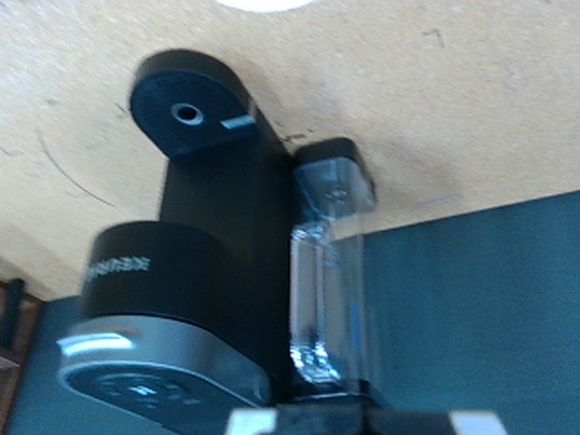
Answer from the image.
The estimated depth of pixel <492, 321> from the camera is 67.9 cm.
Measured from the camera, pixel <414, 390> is 67.9 cm away.
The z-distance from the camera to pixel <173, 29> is 52.0 cm.
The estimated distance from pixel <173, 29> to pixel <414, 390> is 49.1 cm.
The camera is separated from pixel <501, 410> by 62.8 cm.
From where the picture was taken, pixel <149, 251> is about 41.6 cm away.
